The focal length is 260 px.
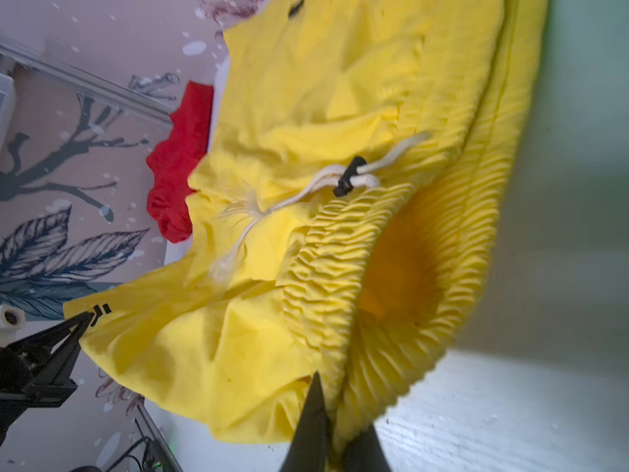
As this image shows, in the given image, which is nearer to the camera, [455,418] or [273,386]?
[455,418]

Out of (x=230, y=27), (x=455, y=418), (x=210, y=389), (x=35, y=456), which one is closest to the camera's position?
(x=455, y=418)

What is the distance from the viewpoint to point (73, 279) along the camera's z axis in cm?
67.6

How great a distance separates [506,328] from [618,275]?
0.048 meters

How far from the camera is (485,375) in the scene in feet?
0.425

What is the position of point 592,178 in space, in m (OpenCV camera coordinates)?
(0.123, -0.024, 0.106)

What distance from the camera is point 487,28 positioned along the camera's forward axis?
0.426 feet

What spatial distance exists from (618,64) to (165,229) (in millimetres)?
747

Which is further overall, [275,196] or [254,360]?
[275,196]

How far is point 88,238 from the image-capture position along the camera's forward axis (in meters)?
0.701

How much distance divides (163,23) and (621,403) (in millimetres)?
793

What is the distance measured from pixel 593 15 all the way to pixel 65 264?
0.916m

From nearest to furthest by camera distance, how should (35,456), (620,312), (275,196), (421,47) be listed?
(620,312) < (421,47) < (275,196) < (35,456)

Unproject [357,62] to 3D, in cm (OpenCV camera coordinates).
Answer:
(3.6, -13.3, 21.3)

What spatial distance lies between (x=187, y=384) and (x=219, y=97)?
0.514 metres

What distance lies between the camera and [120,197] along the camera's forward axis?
74.9cm

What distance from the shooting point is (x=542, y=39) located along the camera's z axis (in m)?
0.128

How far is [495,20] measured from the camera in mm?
128

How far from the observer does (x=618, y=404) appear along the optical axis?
0.306 ft

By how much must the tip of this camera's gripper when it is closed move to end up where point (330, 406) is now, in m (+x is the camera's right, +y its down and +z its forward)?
(-0.002, -0.006, -0.022)

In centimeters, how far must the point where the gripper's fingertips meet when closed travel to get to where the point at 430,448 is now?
10.0

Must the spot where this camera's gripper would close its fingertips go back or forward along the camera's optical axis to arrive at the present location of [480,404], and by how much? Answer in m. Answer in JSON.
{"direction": "forward", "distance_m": 0.035}

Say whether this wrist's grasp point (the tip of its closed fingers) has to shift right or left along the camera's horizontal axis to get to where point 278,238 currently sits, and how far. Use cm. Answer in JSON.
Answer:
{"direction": "left", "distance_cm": 3.5}

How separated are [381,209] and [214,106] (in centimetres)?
59.8

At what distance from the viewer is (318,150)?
9.19 inches

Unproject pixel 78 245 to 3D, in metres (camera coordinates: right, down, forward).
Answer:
(-0.563, 0.021, 0.688)

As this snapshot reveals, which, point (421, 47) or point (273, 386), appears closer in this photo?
point (421, 47)
